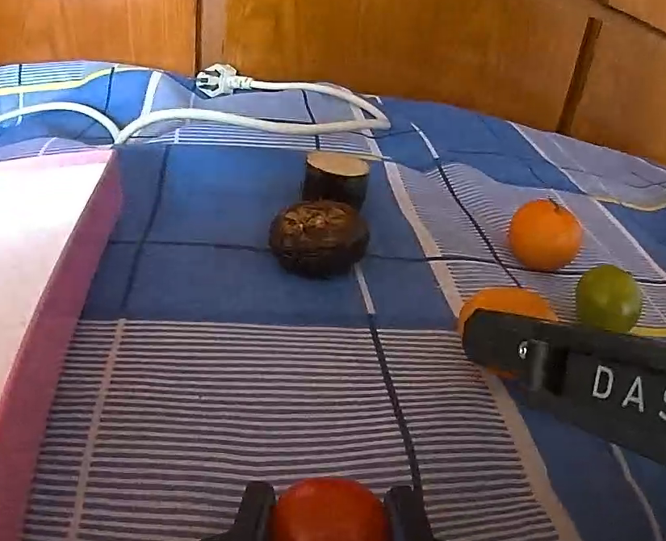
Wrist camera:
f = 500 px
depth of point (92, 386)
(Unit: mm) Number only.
142
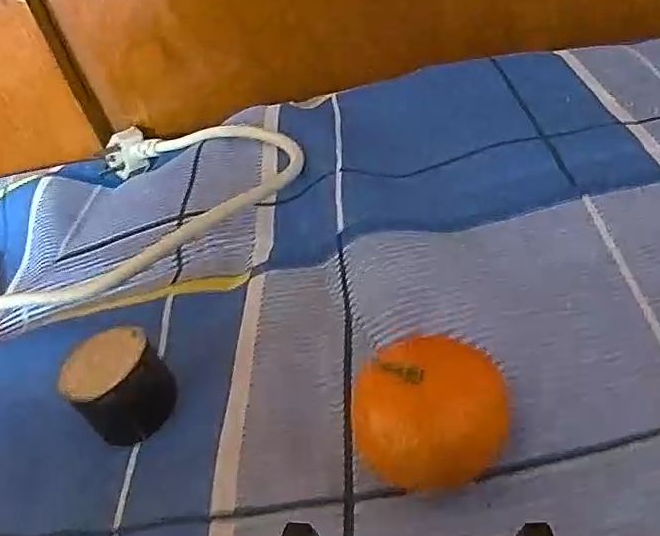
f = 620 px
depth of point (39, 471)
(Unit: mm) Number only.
201
